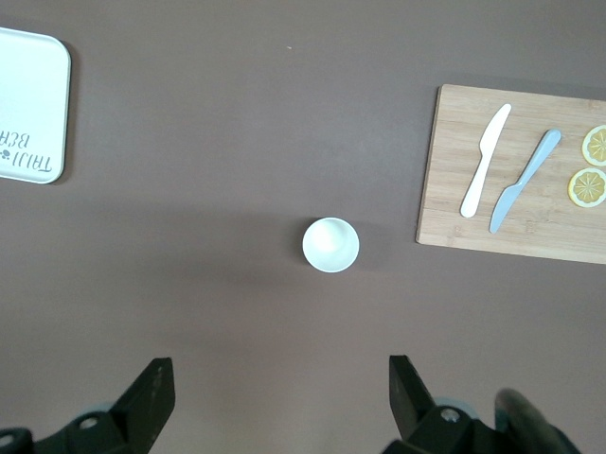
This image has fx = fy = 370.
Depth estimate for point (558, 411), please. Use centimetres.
61 centimetres

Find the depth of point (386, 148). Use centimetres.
56 centimetres

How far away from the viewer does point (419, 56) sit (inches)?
21 inches

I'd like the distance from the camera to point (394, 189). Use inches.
22 inches

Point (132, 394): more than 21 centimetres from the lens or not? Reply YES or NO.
NO

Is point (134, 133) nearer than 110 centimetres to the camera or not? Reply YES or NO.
YES

